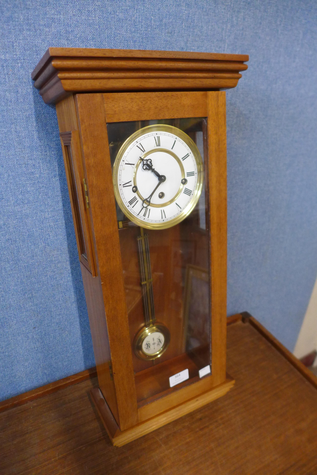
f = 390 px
If you measured the wooden clock case at (97,222) with a tape, what would you get along its longest side?
58.4 cm.
Before the grasp: does the wooden clock case at (97,222) fit within a 50 cm grip aperture? Answer yes or no.
Yes.
Does the clock dial at (158,176) measure less than 31 cm from side to side? Answer yes or no.
Yes.
Hey, how wide's the mahogany clock case at (167,248)?
25.1 cm.
